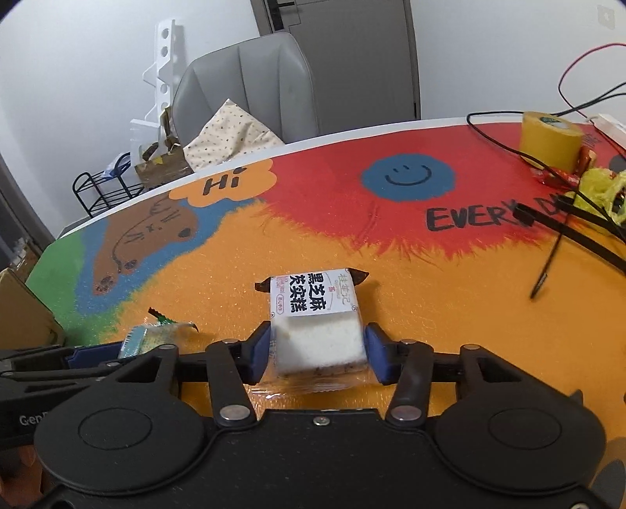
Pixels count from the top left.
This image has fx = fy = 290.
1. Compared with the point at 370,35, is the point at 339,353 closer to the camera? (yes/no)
yes
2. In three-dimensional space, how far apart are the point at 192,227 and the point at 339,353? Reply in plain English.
Looks like 0.232 meters.
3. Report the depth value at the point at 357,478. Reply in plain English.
Close to 0.039 meters.
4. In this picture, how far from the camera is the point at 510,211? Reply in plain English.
It's roughly 0.216 meters from the lens.
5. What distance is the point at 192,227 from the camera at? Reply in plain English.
Estimated at 0.290 meters.
